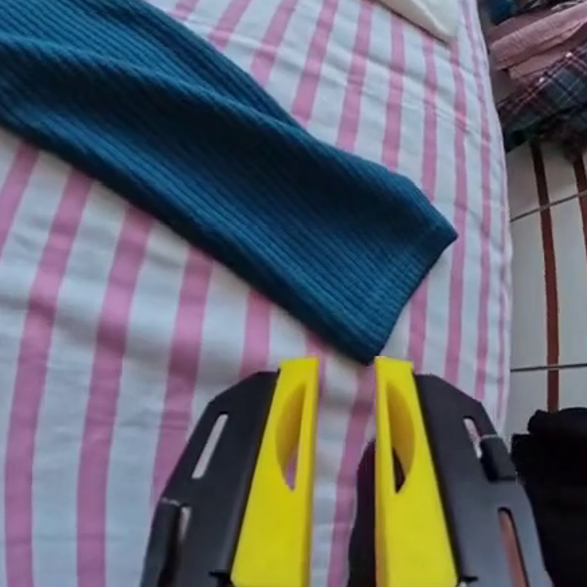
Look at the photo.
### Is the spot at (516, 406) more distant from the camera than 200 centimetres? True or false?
False.

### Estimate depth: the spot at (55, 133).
It's roughly 16.1 centimetres from the lens.

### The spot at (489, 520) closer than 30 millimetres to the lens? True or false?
False.

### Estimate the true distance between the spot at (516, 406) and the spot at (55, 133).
That's roughly 98.6 centimetres.

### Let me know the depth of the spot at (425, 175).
That's 26.0 centimetres.

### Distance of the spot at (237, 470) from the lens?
It's 7.5 centimetres away.

